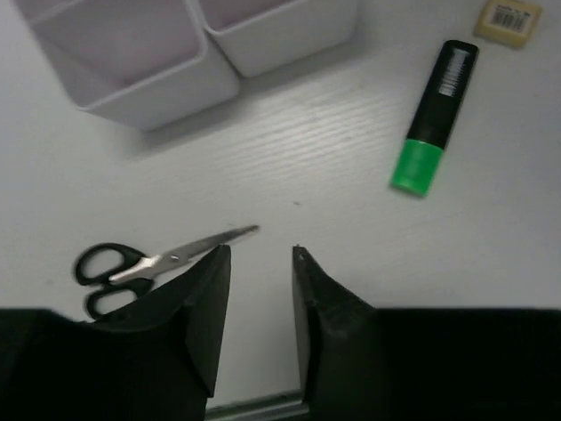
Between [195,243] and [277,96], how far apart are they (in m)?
0.130

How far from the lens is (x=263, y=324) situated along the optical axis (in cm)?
26.5

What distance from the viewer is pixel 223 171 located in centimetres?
27.1

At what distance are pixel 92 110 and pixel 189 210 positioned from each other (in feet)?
0.322

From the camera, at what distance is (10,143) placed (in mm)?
302

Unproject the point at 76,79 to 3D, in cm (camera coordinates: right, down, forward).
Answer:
(-13.1, -8.4, 22.0)

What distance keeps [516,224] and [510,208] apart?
0.45 inches

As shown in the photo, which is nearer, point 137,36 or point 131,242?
point 137,36

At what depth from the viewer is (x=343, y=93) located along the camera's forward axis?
0.257 meters

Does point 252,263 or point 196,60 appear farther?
point 252,263

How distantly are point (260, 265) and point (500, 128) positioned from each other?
0.194 meters

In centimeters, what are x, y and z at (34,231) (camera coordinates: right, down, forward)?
(-21.6, 1.9, 29.8)

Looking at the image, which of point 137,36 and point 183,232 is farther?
point 183,232

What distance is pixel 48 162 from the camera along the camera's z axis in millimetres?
296

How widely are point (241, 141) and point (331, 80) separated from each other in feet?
0.263

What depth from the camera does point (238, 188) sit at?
0.881ft

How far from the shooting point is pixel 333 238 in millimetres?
257

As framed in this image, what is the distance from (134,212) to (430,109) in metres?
0.235

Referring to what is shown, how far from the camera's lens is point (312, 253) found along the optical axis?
25.9 centimetres

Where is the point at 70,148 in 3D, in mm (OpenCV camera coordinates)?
(-179, -53, 292)

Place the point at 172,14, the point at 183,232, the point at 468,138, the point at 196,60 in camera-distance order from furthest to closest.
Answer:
1. the point at 183,232
2. the point at 468,138
3. the point at 172,14
4. the point at 196,60

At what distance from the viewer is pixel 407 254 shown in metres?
0.249

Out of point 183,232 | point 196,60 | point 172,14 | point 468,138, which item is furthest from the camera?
point 183,232
